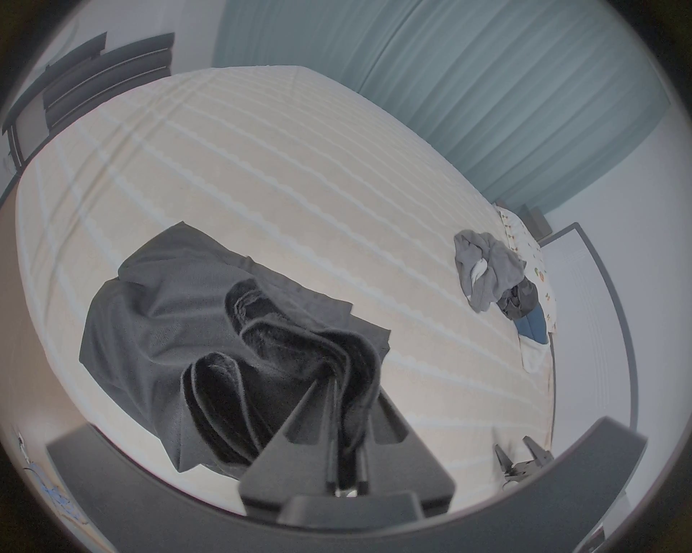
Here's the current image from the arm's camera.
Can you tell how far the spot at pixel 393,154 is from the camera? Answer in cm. 51.8 cm
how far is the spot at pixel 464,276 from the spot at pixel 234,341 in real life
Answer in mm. 438 mm
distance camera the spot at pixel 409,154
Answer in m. 0.593 m
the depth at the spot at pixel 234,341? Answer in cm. 15.0 cm
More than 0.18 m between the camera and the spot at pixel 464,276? Yep
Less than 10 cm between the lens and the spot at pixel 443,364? Nope
